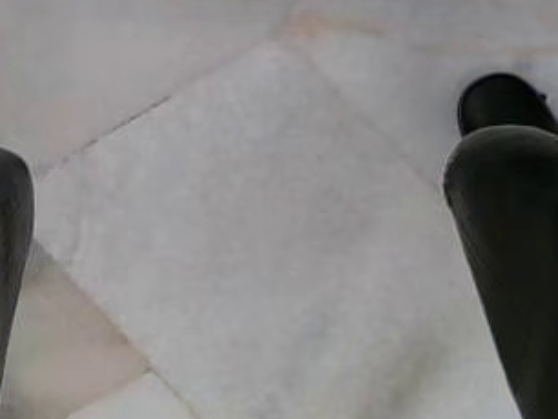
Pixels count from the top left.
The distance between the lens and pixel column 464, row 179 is 102 millimetres.
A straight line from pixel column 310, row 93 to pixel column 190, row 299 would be 222 millimetres long.
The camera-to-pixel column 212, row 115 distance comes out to 661 millimetres.
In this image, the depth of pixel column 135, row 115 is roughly 674 millimetres.
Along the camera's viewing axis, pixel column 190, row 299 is 699 millimetres out.
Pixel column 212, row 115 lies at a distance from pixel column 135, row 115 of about 74 millimetres.
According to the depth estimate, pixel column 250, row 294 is 688 millimetres from the camera.
